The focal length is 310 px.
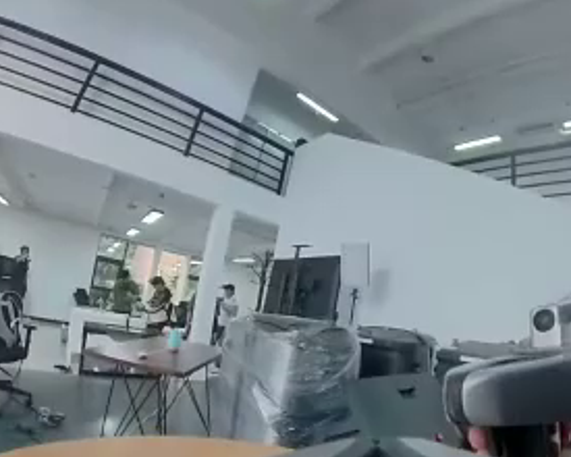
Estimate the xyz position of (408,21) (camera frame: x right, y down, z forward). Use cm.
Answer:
(249.2, -485.8, 626.7)

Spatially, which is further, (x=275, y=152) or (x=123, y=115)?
(x=275, y=152)

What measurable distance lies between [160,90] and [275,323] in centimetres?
524.3

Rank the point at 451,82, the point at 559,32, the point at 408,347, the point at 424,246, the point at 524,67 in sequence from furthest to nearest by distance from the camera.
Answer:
the point at 451,82
the point at 524,67
the point at 559,32
the point at 424,246
the point at 408,347

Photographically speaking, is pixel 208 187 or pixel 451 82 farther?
pixel 451 82

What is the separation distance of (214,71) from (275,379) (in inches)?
249.81

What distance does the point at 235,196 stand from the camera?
6.170 meters

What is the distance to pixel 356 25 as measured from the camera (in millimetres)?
6880

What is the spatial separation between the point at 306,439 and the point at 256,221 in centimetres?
524.5

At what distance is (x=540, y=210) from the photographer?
2.533 meters

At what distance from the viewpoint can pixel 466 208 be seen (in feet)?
10.739

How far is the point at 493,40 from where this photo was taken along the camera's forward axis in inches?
223.81

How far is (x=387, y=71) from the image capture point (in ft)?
25.646

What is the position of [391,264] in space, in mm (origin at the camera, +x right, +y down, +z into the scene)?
(1391, 472, 3969)

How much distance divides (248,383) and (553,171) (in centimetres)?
603.6

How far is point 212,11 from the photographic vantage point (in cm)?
622.1

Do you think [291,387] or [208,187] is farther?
[208,187]

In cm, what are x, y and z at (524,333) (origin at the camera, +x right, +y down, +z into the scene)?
(226.8, 99.5, 231.3)

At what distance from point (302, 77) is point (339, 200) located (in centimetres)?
383.0

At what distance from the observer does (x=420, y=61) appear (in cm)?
711.0

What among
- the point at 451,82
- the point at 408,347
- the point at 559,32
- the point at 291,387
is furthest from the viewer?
the point at 451,82

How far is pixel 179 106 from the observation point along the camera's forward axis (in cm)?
596.7

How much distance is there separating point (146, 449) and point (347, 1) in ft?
26.789
